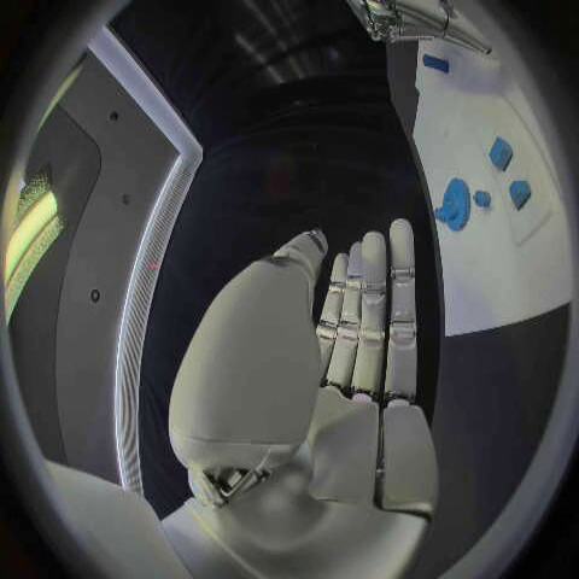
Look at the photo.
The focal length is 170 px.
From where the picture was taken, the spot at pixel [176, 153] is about 42 inches away.
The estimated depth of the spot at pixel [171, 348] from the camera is 35 inches.
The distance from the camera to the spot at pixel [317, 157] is 30 inches.
